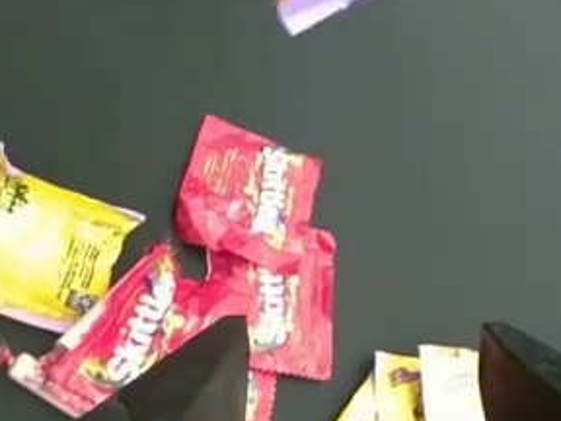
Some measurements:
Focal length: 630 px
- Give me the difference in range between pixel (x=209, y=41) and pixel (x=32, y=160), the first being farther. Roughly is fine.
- 0.07 m, approximately.
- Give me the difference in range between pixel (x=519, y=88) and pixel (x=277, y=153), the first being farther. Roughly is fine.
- 0.10 m, approximately.
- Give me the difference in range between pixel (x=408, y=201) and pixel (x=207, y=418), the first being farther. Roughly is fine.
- 0.31 m, approximately.
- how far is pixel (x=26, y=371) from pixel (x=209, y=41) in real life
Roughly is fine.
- Roughly 0.21 m in a straight line.
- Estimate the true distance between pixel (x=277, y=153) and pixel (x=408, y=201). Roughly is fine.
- ~0.09 m
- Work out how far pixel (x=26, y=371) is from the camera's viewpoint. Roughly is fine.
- 0.27 m from the camera.
